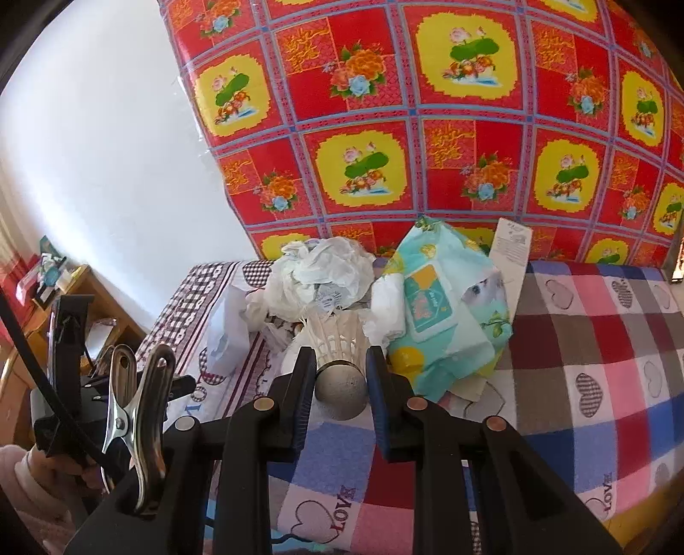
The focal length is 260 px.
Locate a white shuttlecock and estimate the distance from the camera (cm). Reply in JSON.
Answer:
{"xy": [338, 342], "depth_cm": 12.1}

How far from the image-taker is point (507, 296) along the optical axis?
0.819 ft

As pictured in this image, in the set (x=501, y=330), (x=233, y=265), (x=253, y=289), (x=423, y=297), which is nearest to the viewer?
(x=501, y=330)

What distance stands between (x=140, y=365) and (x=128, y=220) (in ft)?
1.241

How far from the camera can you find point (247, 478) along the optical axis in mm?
46

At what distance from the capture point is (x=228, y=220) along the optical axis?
0.428 metres

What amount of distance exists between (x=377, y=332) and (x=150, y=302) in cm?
91.5

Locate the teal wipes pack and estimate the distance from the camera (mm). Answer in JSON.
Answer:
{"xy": [440, 316], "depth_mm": 257}

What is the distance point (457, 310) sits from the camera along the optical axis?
248 mm

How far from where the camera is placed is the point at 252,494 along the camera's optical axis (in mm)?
41

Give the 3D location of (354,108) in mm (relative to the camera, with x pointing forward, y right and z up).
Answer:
(256, 13, 208)

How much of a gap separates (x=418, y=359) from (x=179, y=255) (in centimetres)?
56.7

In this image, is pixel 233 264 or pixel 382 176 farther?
pixel 233 264

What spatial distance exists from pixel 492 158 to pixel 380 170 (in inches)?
5.84

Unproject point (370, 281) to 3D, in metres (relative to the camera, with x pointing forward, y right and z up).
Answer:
(0.338, 0.034, 0.006)

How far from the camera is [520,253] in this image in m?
0.271

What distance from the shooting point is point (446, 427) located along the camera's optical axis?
0.208 feet

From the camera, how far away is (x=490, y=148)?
0.829 ft

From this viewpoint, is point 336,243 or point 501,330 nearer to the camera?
point 501,330
